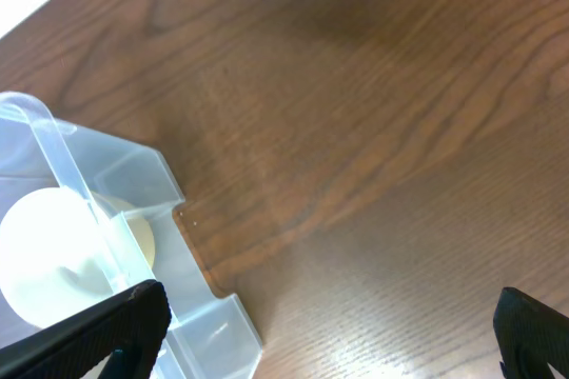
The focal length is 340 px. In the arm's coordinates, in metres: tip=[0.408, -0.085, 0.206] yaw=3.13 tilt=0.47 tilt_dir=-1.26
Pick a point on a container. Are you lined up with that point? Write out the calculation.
Container: at (52, 153)
Spot straight below the gripper: (366, 229)
Error right in the image ≈ -0.187 m
Error up in the image ≈ 0.057 m
Image right, in the arm's axes = (cos(yaw), sin(yaw)) = (cos(3.13), sin(3.13)) = (-1.000, 0.012)
Image up, in the arm's axes = (-sin(yaw), cos(yaw)) = (-0.012, -1.000)
Move = error right · image right + error up · image up = -0.187 · (-1.000, 0.012) + 0.057 · (-0.012, -1.000) = (0.186, -0.059) m
New position = tip + move = (0.408, -0.085) + (0.186, -0.059) = (0.594, -0.144) m
Distance to move = √(0.186² + (-0.059)²) = 0.195 m
Lined up (within 0.02 m)? 0.195 ≥ 0.02, so no
